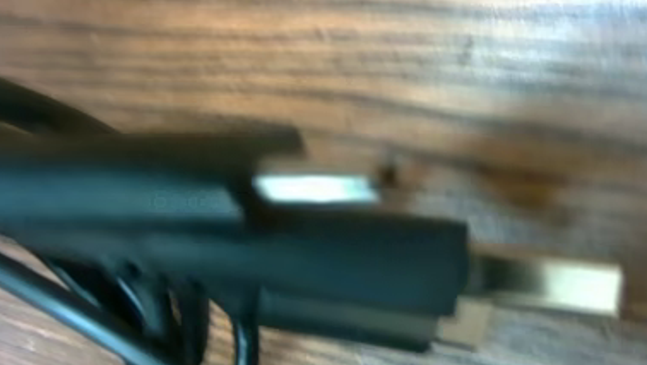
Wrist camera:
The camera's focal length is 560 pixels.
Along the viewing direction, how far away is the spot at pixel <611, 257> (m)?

0.110 m.

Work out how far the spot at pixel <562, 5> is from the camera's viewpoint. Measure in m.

0.111 m.

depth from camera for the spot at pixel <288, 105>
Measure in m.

0.140 m.

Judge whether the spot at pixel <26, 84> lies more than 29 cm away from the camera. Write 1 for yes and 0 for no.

0

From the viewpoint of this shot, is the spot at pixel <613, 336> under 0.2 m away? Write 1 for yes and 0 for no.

1

